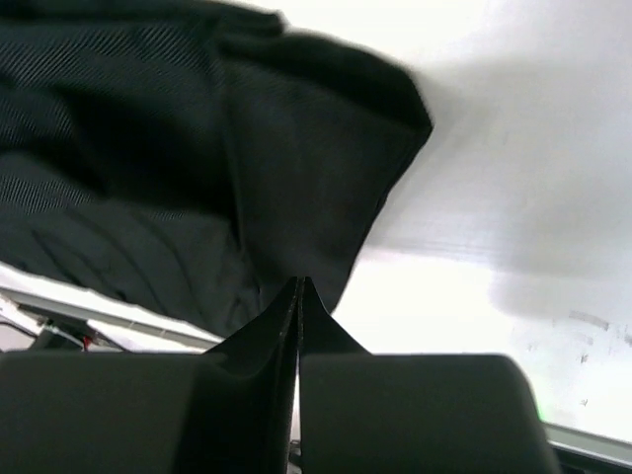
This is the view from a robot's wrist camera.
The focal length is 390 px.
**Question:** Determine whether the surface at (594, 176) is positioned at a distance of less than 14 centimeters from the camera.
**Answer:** Yes.

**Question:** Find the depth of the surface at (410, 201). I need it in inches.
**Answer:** Somewhere near 5 inches.

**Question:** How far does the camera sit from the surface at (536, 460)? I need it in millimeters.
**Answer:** I'd say 29 millimeters.

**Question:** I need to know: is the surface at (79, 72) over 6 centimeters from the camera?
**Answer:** Yes.

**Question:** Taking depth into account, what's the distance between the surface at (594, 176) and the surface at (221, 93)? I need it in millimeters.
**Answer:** ~107 millimeters

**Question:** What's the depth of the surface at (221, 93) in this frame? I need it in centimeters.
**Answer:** Maybe 11 centimeters.

